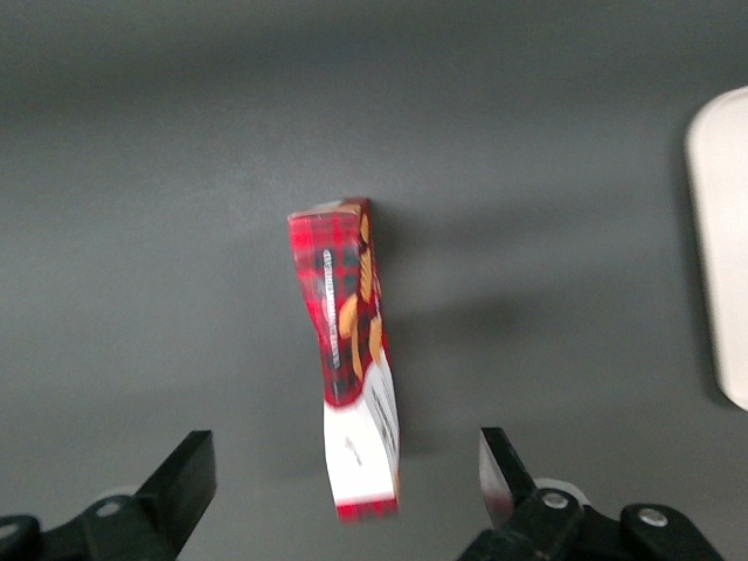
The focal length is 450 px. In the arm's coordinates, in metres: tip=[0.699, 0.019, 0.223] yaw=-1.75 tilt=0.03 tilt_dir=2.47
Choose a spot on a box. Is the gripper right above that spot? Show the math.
Box: pixel (352, 352)
Spot straight below the gripper: (358, 337)
Error right in the picture ~ -0.004 m
Error up in the picture ~ -0.008 m
Picture right, in the arm's axes = (cos(yaw), sin(yaw)) = (cos(-1.75), sin(-1.75)) = (-0.178, -0.984)
Picture up, in the arm's axes = (-sin(yaw), cos(yaw)) = (0.984, -0.178)
Move = error right * picture right + error up * picture up = -0.004 * (-0.178, -0.984) + (-0.008) * (0.984, -0.178) = (-0.007, 0.005) m
Goal = tip + move = (0.699, 0.019) + (-0.007, 0.005) = (0.692, 0.024) m
Distance to move = sqrt((-0.007)**2 + 0.005**2) = 0.009 m
Lined up (within 0.02 m)? 0.009 < 0.02, so yes
